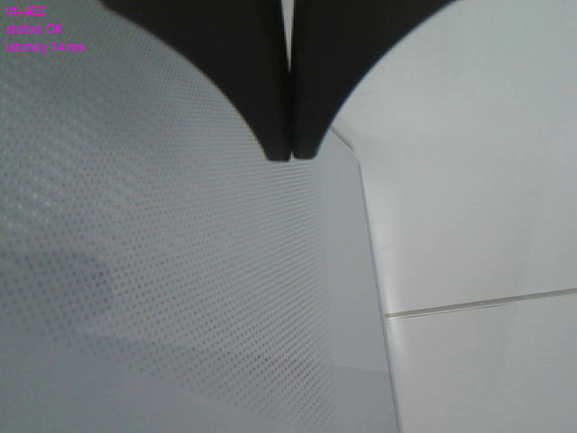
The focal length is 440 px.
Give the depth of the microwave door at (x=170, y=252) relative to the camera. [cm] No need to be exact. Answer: 14
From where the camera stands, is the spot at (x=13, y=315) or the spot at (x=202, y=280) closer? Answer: spot at (x=13, y=315)
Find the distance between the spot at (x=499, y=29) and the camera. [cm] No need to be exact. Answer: 26
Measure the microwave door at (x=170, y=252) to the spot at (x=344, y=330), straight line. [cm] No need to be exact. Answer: 9
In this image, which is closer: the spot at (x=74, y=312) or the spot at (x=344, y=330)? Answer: spot at (x=74, y=312)
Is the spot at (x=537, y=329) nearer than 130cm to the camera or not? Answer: yes
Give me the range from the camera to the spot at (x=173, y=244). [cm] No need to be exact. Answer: 14
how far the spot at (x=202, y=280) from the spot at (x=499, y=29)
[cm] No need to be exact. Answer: 23
